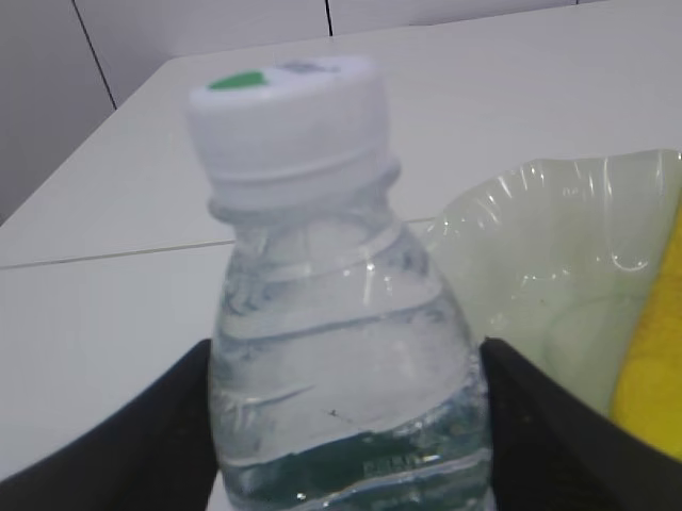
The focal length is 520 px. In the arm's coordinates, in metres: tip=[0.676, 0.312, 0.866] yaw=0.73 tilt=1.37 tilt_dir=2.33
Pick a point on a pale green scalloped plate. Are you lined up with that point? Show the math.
Pale green scalloped plate: pixel (553, 278)
Going straight down, the gripper lands: below the image
Error right in the image ≈ 0.105 m
Error up in the image ≈ 0.152 m
Image right, in the arm's axes = (cos(yaw), sin(yaw)) = (cos(0.73), sin(0.73)) = (0.745, 0.667)
Image up, in the arm's axes = (-sin(yaw), cos(yaw)) = (-0.667, 0.745)
Move = error right × image right + error up × image up = 0.105 × (0.745, 0.667) + 0.152 × (-0.667, 0.745) = (-0.023, 0.183) m
Target = tip + move = (0.676, 0.312) + (-0.023, 0.183) = (0.653, 0.495) m
Length of the move = √((-0.023)² + 0.183²) = 0.184 m
Lined up (within 0.02 m)? 0.184 ≥ 0.02, so no
